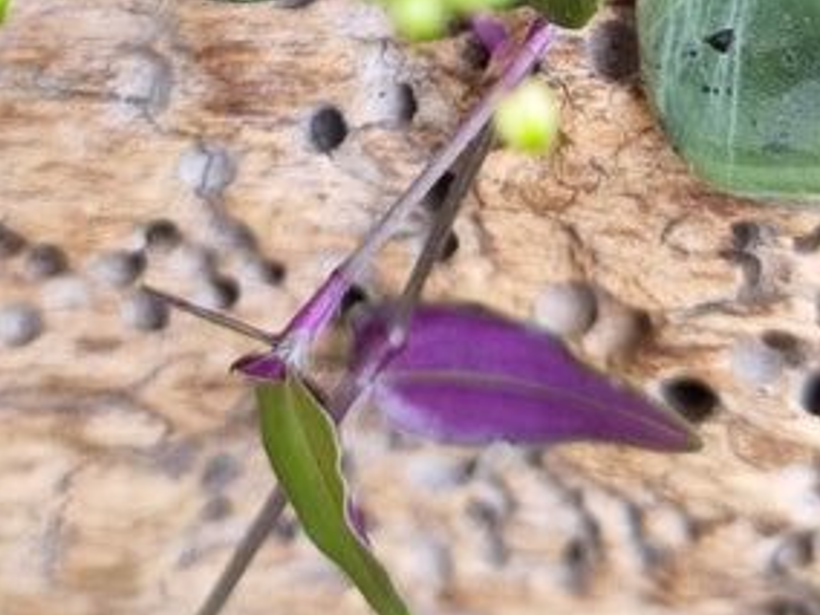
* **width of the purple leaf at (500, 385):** 9 mm
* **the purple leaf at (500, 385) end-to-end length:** 24 mm
